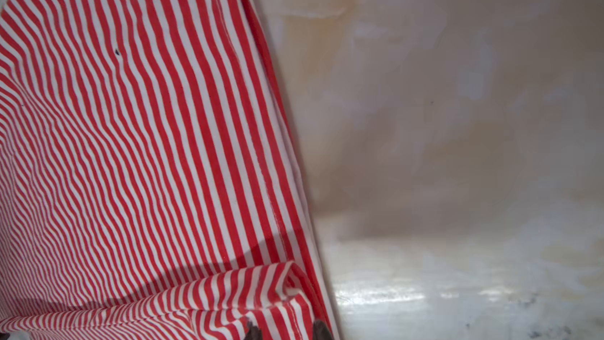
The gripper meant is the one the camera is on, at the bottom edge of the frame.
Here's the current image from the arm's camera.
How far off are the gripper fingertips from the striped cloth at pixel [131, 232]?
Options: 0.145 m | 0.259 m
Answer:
0.145 m
